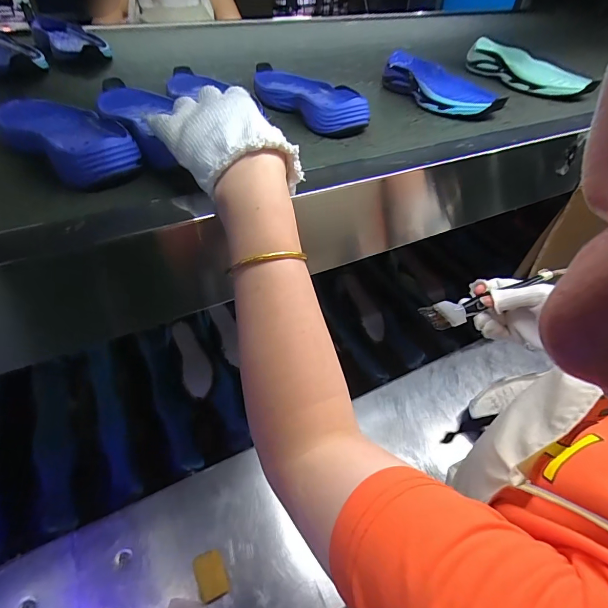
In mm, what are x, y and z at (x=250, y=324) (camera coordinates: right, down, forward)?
(-36, 14, 258)

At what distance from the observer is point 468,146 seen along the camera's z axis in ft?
1.381

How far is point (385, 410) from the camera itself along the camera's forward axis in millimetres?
667

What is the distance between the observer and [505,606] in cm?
12.4

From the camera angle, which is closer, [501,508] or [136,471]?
[501,508]

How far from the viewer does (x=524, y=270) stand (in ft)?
2.233

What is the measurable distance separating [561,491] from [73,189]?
400 millimetres

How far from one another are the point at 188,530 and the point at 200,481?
6.3 cm

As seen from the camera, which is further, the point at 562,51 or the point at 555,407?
the point at 562,51

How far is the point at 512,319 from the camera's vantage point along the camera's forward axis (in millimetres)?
496

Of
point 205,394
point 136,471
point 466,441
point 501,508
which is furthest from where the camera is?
point 205,394

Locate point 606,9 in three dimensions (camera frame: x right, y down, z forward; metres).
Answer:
(1.038, -1.010, 1.320)

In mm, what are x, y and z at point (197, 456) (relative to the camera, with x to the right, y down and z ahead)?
(-180, 257, 650)

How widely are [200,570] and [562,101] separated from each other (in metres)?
0.813

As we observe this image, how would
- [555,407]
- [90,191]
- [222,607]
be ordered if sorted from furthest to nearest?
[222,607] → [90,191] → [555,407]

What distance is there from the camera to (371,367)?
2.569ft

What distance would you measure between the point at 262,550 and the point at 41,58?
75.9 cm

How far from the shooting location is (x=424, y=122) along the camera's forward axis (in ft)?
1.623

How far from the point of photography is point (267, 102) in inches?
19.64

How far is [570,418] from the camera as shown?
0.216 metres

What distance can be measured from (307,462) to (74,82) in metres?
0.636

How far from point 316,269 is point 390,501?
1.668 feet

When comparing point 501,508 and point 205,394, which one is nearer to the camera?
point 501,508
